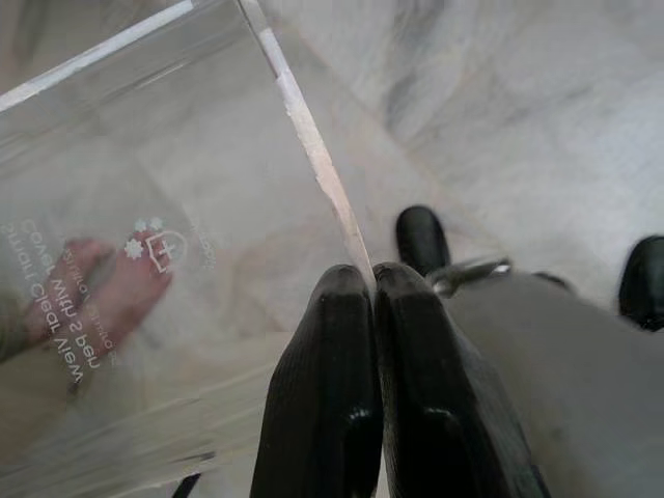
Calculate the distance from point 488,381 to point 535,98. Answer in millimetres. Return JSON. Answer: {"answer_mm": 649}
From where this photo was taken, how far away is point 625,182 (millimetres)? Return JSON. Answer: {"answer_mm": 595}
What's the camera depth reading for point 609,197 (millimetres)? Return JSON. Answer: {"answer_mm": 600}
camera to point 488,381 distance pls
Answer in millimetres. Return JSON. Answer: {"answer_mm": 64}
So how far away from us is point 374,221 in this picture (millimetres)? Return JSON. Answer: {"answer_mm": 650}
Point 470,211 is how far from the camera (millimetres)? Return JSON. Answer: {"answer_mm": 630}
Estimate the camera's range to point 438,101. Answer in millimetres. Return JSON. Answer: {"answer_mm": 624}
From the camera's point of view, is point 535,98 more than 300 millimeters away? Return JSON. Answer: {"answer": true}
